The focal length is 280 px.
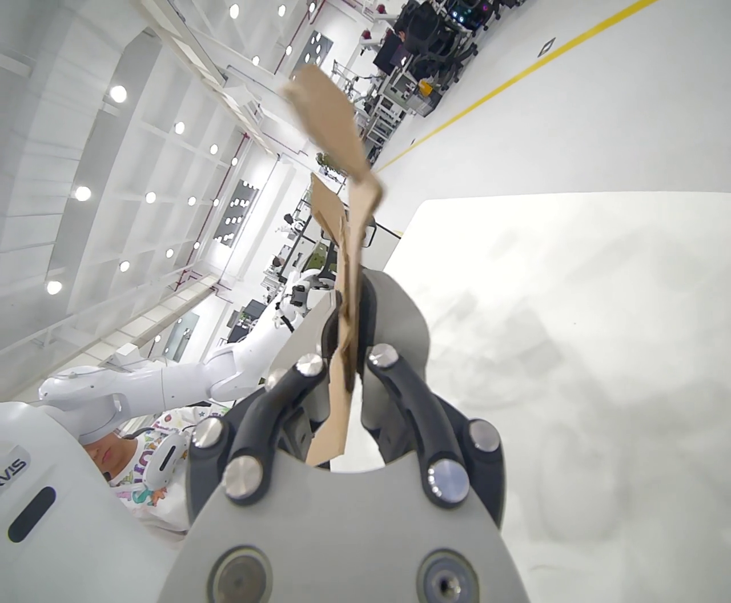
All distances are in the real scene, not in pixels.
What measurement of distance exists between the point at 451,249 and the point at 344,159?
426 mm

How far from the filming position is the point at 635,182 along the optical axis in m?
0.855

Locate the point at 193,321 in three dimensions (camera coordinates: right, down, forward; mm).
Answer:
(-3652, 844, 5596)

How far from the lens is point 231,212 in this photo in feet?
19.585

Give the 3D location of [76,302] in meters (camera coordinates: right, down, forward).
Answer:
(-4.603, 0.351, 3.950)

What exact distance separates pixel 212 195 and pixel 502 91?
19.377 ft

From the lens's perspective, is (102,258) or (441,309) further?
(102,258)

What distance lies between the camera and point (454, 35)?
300.5 centimetres

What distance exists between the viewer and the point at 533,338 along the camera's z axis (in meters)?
0.267

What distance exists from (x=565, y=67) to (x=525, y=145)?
555 millimetres

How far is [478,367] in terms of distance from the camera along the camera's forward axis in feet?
1.032

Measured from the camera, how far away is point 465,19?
302.3 cm

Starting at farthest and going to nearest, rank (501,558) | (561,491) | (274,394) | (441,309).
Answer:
(441,309), (561,491), (274,394), (501,558)

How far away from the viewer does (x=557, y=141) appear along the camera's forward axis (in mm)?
1306

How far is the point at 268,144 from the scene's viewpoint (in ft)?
18.562

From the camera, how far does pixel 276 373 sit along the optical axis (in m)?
0.083

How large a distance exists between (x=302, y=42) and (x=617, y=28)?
566.2 centimetres

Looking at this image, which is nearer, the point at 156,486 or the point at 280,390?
the point at 280,390

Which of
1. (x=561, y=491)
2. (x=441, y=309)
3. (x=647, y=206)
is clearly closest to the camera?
(x=561, y=491)

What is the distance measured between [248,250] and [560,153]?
19.203ft

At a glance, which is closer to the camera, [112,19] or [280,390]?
[280,390]

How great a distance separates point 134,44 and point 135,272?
375.5cm

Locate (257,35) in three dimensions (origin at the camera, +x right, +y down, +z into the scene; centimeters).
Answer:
(-183.1, -411.2, 432.1)
